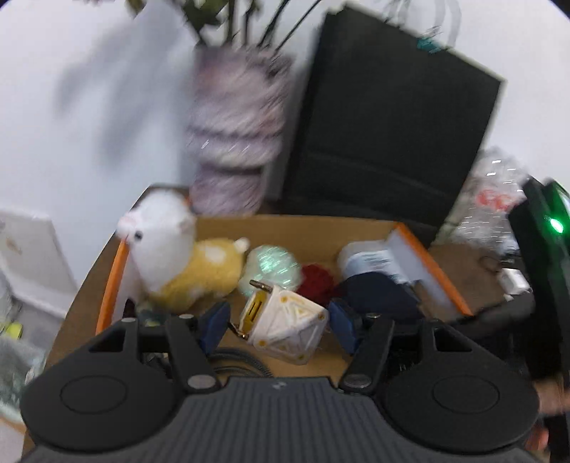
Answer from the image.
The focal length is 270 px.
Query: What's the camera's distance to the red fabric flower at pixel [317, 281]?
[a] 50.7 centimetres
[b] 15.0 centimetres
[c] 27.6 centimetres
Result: c
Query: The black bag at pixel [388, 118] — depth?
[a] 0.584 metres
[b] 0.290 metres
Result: b
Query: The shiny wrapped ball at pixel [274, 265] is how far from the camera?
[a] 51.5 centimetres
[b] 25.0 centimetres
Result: b
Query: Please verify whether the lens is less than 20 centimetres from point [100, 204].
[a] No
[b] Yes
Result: a
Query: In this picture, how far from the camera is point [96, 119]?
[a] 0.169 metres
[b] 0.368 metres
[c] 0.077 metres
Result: b
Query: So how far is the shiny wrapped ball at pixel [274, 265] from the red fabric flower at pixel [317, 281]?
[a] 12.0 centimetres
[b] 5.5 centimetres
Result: b
